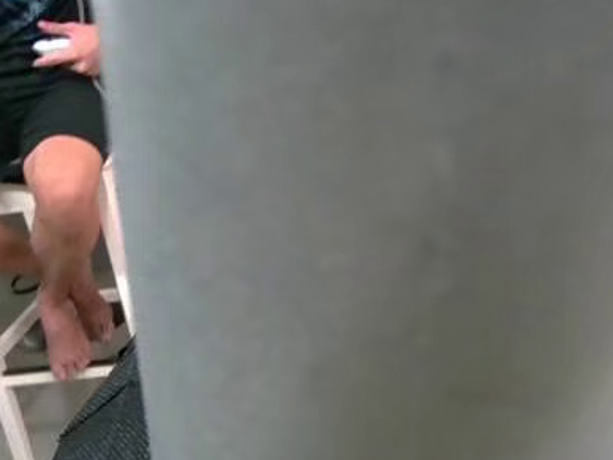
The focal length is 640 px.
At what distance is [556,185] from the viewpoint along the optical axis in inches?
1.69

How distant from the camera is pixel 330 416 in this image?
51mm

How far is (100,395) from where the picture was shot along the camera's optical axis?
7.5 cm

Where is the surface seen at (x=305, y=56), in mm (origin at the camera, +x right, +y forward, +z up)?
(0, 42, 11)

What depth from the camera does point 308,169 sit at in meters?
0.04

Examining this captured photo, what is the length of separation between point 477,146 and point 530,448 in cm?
2.6

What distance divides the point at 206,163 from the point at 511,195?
0.02m

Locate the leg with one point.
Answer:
(402, 245)

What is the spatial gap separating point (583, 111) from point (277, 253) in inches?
0.89

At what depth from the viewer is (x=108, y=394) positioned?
0.07 meters

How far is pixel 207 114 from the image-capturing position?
45mm

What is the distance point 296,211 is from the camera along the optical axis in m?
0.04

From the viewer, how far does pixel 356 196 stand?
4.4 centimetres

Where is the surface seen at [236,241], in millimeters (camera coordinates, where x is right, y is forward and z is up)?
(-5, 48, -1)

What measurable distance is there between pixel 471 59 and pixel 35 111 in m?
1.19
